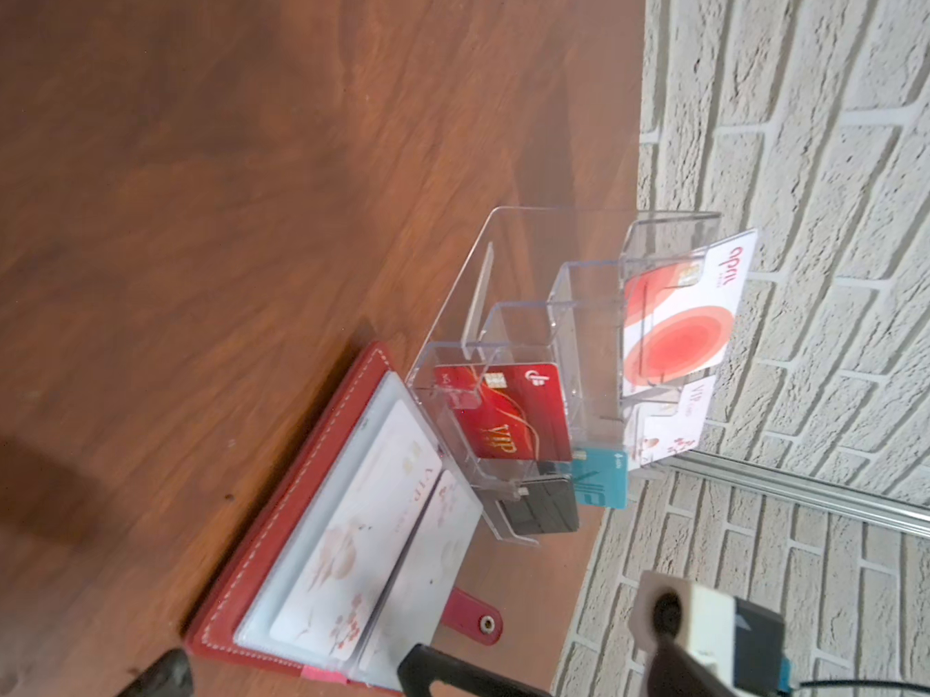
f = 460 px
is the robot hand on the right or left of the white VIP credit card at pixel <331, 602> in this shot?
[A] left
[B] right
B
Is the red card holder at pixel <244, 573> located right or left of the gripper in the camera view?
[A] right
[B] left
B
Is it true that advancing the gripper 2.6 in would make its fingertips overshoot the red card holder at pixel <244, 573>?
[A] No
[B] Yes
B
